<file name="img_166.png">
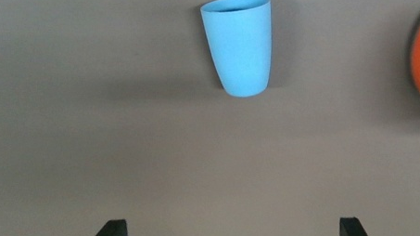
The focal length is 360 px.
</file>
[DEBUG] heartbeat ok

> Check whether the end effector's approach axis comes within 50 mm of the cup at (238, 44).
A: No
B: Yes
A
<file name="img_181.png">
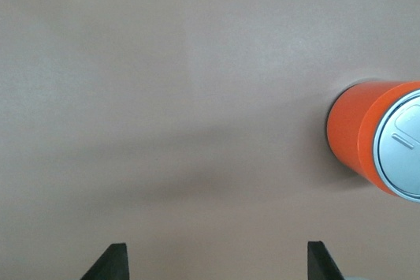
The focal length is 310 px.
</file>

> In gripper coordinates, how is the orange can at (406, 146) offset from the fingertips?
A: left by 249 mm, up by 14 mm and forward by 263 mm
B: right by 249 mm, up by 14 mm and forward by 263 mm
B
